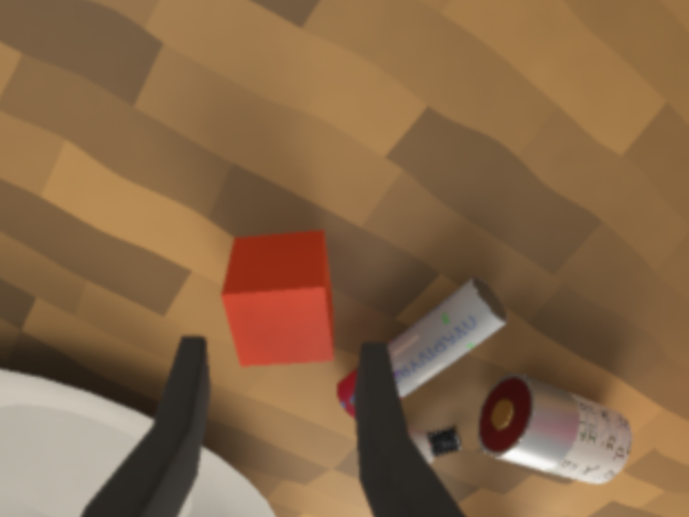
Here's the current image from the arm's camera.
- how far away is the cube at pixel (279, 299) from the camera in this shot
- around 154 mm
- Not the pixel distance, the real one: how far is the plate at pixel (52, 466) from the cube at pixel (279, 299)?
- around 186 mm
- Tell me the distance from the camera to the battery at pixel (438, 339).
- around 182 mm
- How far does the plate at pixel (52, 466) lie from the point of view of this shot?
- around 248 mm
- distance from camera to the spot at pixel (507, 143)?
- around 160 mm
